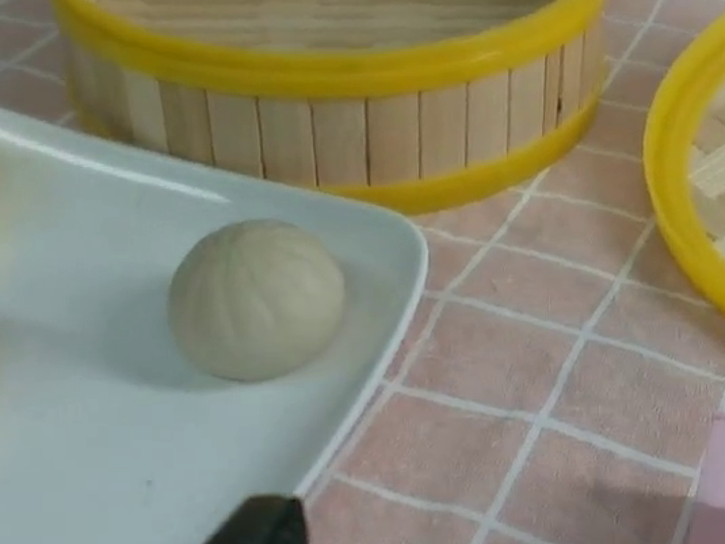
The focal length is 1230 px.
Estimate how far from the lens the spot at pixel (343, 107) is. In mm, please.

approx. 420 mm

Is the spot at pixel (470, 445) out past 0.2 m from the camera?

yes

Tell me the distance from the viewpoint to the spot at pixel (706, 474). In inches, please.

approx. 11.5 in

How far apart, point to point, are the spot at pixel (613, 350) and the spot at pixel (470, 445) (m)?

approx. 0.061 m

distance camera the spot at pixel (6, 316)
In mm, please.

approx. 404 mm

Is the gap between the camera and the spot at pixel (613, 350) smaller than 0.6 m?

yes

